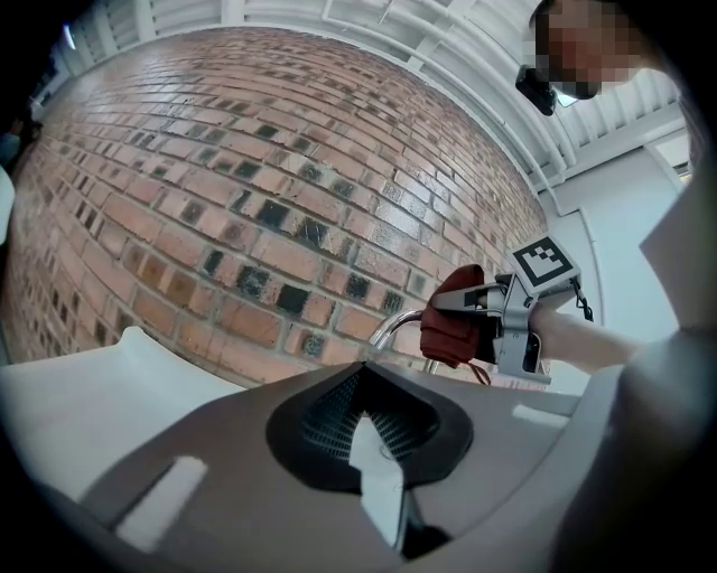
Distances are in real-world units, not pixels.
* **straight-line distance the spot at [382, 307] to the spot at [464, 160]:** 0.694m.
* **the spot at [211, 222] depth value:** 0.228m.
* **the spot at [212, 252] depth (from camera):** 0.225m.
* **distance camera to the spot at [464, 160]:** 0.525m.
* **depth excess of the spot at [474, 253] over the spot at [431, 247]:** 0.063m.
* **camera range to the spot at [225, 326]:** 0.222m.
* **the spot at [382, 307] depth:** 0.321m.
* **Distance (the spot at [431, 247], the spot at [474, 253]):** 0.183m.
